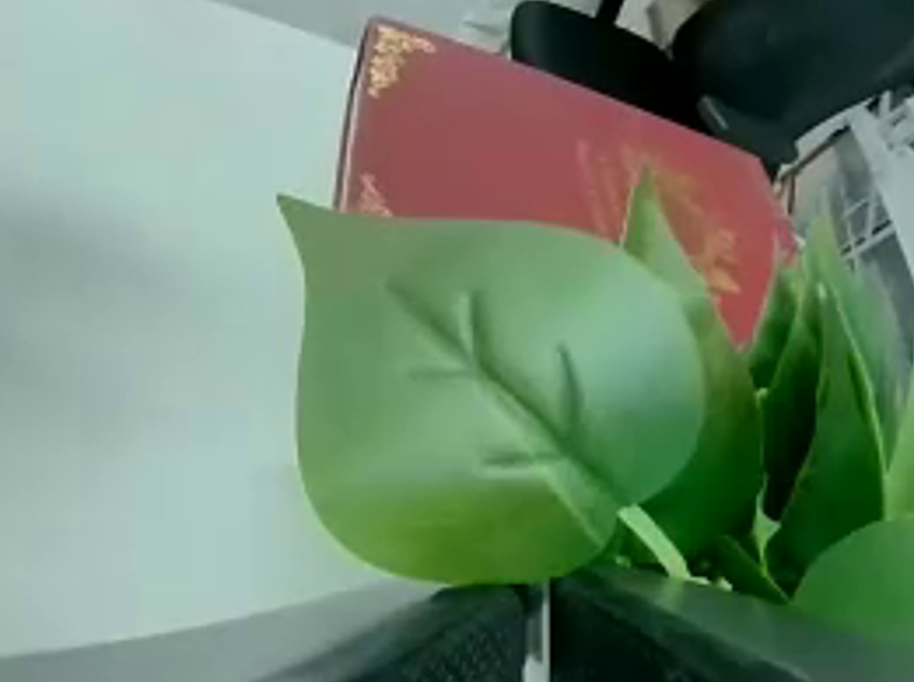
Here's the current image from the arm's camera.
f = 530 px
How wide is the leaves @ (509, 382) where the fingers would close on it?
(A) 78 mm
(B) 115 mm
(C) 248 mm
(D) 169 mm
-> (A) 78 mm
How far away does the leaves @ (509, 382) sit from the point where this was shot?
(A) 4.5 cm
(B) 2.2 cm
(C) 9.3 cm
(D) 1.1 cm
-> (C) 9.3 cm
